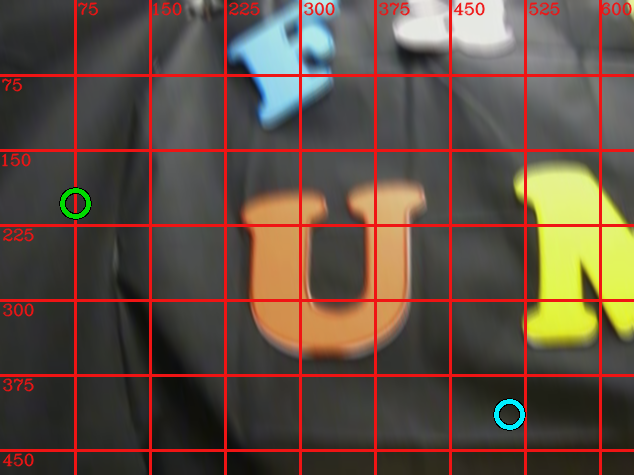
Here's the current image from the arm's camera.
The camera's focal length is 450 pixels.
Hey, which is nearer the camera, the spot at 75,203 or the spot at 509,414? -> spot at 509,414
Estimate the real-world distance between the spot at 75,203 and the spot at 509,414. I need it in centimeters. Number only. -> 83.7
